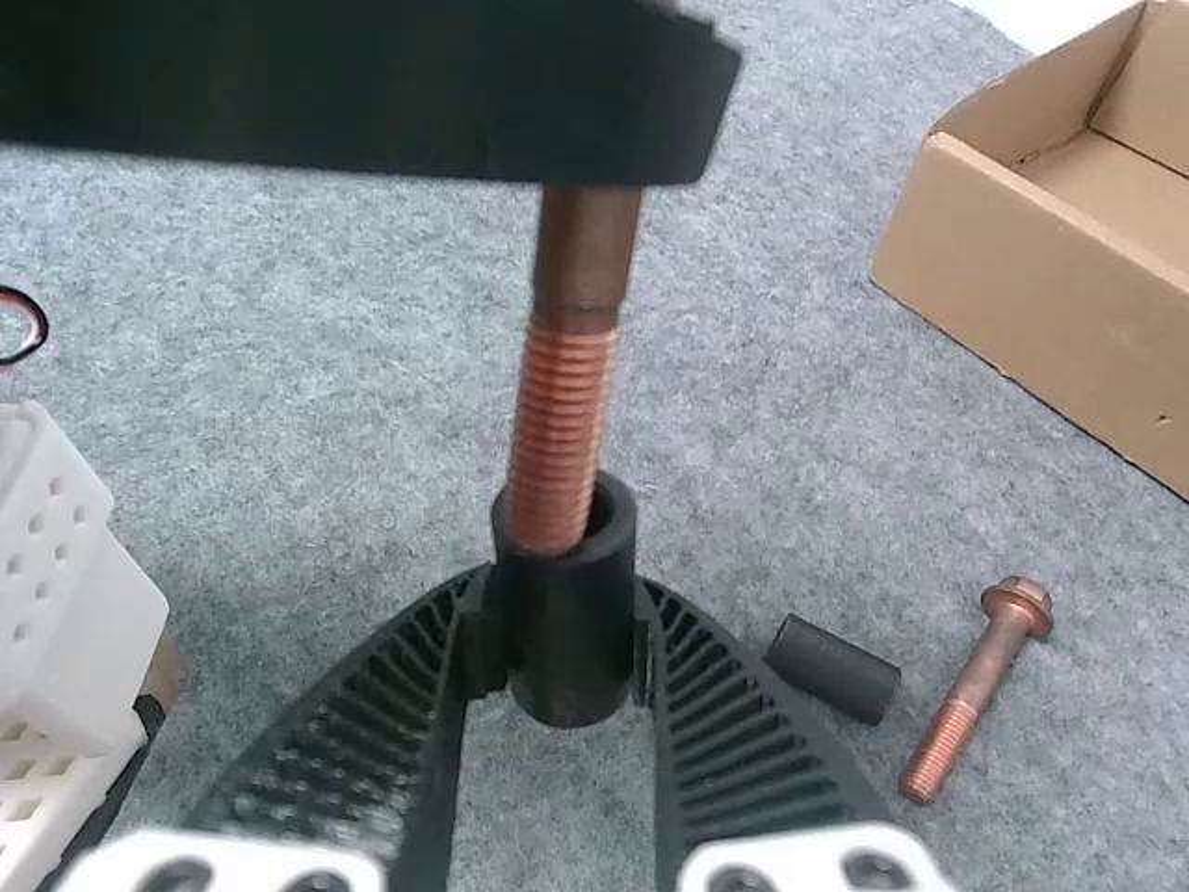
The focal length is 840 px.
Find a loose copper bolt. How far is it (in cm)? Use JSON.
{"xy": [974, 684], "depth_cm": 23.6}
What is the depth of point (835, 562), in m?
0.266
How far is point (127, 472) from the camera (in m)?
0.260
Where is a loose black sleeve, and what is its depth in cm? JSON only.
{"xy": [835, 664], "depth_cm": 22.9}
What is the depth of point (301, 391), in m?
0.286
